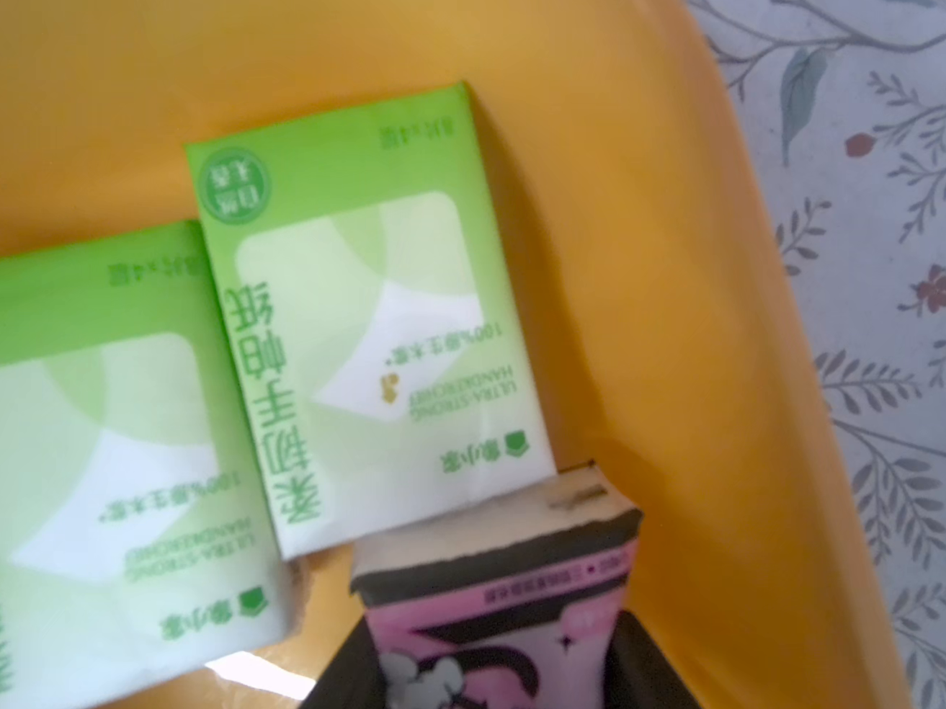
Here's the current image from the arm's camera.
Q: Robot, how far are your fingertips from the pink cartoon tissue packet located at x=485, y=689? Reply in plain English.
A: I'd put it at 2.3 centimetres.
